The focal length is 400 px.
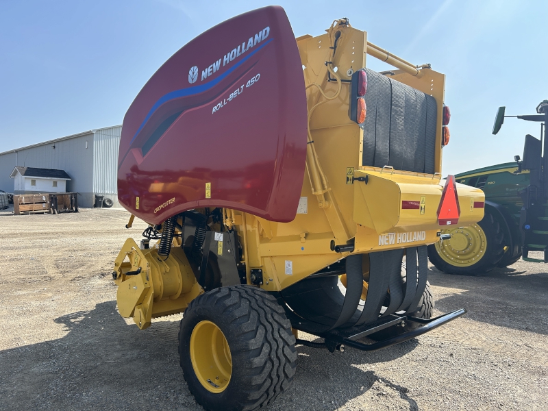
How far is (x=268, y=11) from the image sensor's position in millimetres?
2764

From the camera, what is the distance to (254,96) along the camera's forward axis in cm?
281

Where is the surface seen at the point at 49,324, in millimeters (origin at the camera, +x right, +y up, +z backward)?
(-2676, -1418, -4785)

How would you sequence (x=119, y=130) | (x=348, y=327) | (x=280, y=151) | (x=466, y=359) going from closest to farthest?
(x=280, y=151) → (x=348, y=327) → (x=466, y=359) → (x=119, y=130)

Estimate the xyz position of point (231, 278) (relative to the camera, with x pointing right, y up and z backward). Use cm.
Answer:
(-35, -61, -338)

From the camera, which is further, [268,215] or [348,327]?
[348,327]

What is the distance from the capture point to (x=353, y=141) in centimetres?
281

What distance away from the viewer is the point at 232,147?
2943 mm

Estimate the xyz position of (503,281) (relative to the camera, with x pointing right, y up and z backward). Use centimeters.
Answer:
(423, -139, -738)

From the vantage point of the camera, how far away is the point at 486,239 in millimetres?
7551

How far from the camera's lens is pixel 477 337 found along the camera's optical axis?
14.6 feet

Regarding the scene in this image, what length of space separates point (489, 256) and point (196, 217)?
601cm

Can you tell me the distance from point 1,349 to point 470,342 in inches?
191

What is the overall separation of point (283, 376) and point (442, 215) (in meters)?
1.63

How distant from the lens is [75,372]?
3.51 meters

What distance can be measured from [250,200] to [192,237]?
1514mm

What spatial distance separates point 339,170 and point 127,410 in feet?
7.57

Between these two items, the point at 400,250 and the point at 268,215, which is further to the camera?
the point at 400,250

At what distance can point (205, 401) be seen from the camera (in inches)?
113

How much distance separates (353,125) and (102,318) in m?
4.03

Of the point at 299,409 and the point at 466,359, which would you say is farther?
the point at 466,359

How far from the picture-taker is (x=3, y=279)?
7.10 m

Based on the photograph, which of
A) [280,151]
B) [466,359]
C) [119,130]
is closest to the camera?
[280,151]
